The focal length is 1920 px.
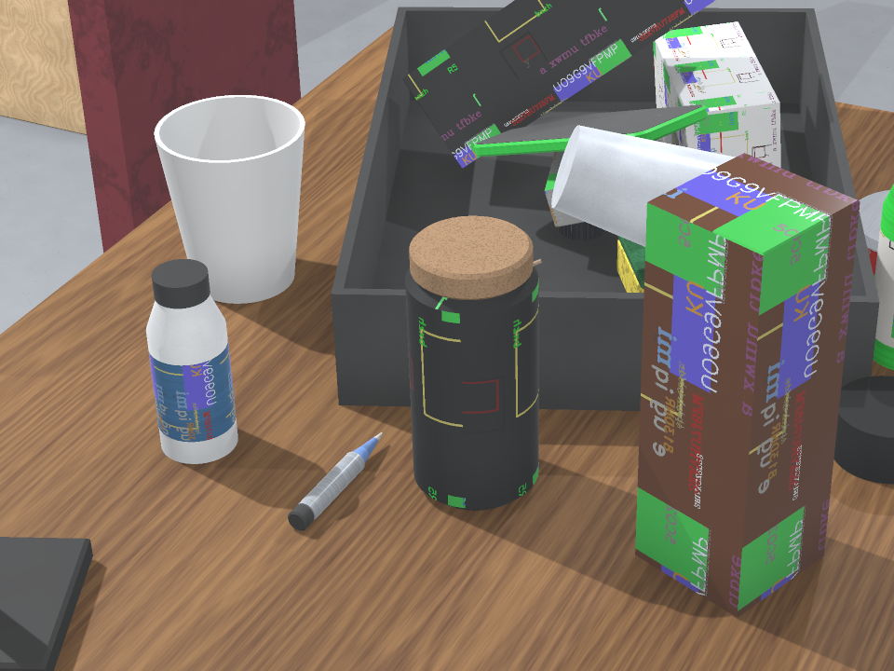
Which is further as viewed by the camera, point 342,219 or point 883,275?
point 342,219

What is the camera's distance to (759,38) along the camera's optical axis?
4.545 feet

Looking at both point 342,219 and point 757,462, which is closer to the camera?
point 757,462

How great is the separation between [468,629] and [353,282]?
0.25 meters

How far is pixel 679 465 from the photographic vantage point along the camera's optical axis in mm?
928

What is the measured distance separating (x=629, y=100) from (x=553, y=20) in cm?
19.4

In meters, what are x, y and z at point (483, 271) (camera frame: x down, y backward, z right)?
(-0.031, -0.940, 0.018)

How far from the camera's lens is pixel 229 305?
47.25 inches

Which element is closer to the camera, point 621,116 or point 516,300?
point 516,300

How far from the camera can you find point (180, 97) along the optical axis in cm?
255.5

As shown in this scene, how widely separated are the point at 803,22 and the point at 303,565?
0.62 meters

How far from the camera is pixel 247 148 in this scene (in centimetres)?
122.1

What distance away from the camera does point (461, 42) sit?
1.26m

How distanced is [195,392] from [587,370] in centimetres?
22.0

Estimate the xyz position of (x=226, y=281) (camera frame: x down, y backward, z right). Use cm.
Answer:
(-3.3, -119.1, -13.7)

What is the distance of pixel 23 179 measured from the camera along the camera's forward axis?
121.57 inches

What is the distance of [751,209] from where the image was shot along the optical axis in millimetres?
862
